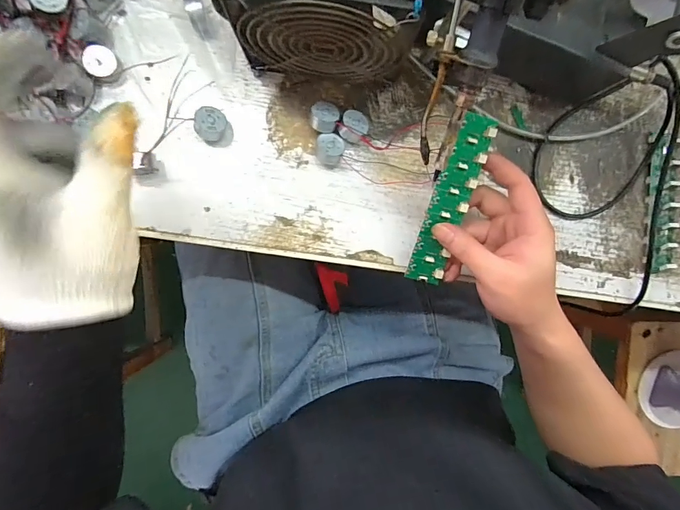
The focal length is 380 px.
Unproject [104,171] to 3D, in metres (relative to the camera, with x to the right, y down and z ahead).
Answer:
(-0.116, -0.042, 0.202)

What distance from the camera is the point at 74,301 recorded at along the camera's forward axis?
8.05 inches

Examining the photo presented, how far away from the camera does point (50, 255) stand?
191 mm

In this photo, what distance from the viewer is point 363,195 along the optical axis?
1.119 feet

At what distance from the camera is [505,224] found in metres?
0.301

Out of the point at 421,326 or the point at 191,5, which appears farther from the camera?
the point at 421,326

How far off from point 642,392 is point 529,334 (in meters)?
0.593

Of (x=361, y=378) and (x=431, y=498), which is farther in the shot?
(x=361, y=378)

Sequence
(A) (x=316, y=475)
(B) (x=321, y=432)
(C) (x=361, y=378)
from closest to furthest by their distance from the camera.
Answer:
(A) (x=316, y=475) < (B) (x=321, y=432) < (C) (x=361, y=378)

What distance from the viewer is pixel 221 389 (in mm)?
434

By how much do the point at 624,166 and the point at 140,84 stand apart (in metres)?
0.440

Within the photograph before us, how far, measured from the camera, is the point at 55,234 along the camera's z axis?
191 millimetres

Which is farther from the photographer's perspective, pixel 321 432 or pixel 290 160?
pixel 321 432

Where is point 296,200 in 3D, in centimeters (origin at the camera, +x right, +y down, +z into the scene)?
(-3.6, -4.8, 33.9)

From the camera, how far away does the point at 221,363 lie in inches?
17.00

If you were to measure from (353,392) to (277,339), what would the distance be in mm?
106

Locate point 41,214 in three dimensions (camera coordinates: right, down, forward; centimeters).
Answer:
(-13.6, -1.9, 18.9)

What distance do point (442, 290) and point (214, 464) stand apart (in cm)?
31.7

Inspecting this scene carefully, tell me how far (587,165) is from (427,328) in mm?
247

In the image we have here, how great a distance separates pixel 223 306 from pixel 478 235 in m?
0.275

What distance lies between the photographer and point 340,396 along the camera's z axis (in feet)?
1.445

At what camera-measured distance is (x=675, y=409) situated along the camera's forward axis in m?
0.655

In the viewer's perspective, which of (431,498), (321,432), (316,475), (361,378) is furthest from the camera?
(361,378)
